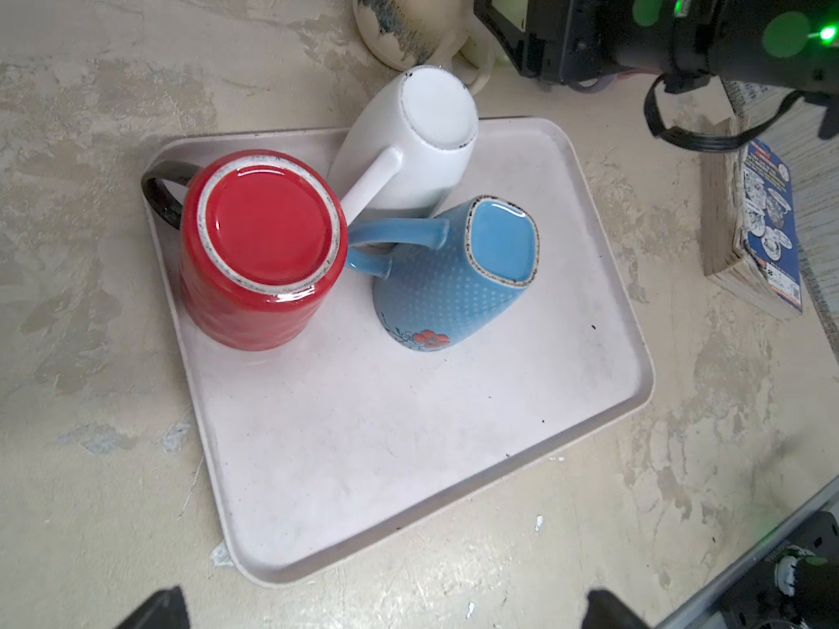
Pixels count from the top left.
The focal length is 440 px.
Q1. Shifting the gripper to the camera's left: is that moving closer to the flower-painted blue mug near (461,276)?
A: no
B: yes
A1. A

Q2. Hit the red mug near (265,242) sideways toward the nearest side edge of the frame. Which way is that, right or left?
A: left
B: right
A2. A

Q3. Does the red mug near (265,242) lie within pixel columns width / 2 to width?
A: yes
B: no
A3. B

